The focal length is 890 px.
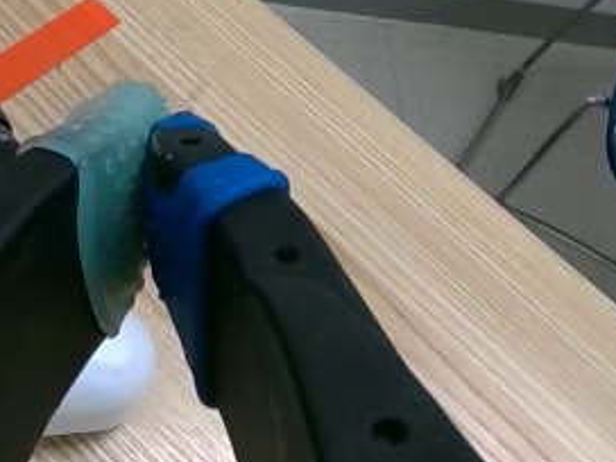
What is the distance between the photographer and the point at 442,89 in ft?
4.777

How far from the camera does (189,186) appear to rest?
10.6 cm

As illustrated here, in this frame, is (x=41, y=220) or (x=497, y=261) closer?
(x=41, y=220)

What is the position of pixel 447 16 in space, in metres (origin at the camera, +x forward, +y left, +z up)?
(1.486, -0.233, 0.361)

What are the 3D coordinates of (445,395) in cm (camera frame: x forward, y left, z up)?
(36.9, -5.4, -6.5)

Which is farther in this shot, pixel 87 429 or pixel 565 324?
pixel 565 324

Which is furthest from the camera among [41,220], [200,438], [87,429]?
[200,438]

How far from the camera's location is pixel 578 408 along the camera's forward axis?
388 mm

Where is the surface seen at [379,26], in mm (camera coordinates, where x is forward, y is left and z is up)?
(1469, -118, 342)

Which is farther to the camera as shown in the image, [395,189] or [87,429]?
[395,189]

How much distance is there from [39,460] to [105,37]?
187 millimetres

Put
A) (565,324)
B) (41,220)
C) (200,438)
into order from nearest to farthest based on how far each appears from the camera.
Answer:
(41,220) → (200,438) → (565,324)

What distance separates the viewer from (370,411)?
2.80 inches

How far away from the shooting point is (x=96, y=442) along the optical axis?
0.318 meters

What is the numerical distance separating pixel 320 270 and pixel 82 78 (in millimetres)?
314

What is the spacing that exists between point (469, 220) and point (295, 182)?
3.27 inches

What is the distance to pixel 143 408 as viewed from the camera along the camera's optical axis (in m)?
0.328

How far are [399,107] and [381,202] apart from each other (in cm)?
102.3

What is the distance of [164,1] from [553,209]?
3.622 feet

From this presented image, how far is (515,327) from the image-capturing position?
395 millimetres

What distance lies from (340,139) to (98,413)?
178 mm

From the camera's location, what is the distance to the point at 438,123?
4.666ft

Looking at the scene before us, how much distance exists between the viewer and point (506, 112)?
1.487 metres
